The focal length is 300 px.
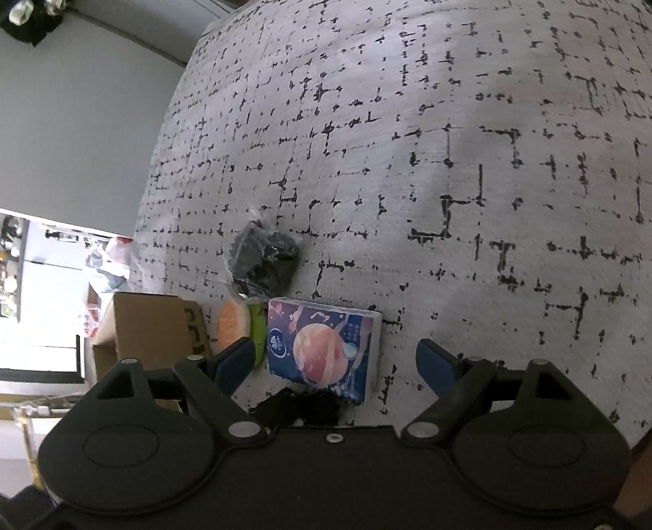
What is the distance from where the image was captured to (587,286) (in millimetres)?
111

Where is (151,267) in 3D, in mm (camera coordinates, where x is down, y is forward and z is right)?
(-2, 369, -255)

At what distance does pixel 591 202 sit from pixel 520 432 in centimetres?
13.0

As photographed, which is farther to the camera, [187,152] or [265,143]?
[187,152]

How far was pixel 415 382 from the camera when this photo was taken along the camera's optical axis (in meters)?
0.157

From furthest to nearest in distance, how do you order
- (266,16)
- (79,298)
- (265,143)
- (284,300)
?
(79,298) → (266,16) → (265,143) → (284,300)

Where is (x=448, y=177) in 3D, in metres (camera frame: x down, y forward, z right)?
(-0.052, 0.158, 0.064)

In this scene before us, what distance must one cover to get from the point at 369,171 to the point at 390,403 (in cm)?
14.4

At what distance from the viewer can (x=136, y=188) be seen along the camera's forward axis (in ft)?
3.733

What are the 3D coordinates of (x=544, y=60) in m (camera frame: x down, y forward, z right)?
(-0.131, 0.122, 0.132)

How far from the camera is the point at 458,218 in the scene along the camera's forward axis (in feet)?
0.503

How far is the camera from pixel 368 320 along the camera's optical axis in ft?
0.513

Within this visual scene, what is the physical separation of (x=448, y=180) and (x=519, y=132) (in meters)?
0.053

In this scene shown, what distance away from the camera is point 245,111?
29.0 centimetres

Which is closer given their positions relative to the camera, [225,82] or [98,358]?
[98,358]

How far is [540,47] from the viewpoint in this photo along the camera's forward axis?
12.3cm

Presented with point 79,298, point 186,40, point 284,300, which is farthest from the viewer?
point 79,298

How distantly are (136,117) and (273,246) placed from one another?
138.9 centimetres

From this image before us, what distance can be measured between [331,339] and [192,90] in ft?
1.441

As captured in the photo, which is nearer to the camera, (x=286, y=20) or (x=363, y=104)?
(x=363, y=104)

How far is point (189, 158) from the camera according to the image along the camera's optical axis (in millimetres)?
348

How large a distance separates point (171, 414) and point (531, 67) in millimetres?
235

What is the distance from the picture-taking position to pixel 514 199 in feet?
0.445
